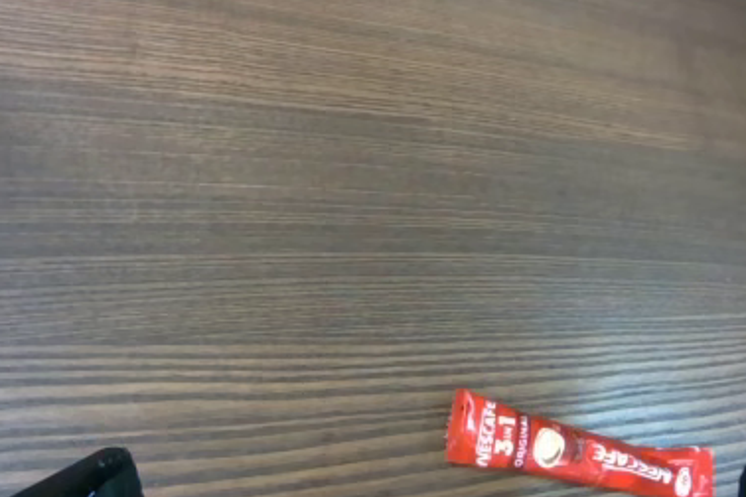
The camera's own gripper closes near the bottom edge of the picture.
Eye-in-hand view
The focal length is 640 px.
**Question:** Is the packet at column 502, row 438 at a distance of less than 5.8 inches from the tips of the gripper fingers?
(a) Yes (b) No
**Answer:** b

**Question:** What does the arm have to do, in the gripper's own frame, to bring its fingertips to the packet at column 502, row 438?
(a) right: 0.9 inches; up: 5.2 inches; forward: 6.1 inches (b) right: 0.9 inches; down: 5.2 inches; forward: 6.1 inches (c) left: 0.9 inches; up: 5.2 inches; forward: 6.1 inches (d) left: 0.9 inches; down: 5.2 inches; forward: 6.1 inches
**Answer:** b

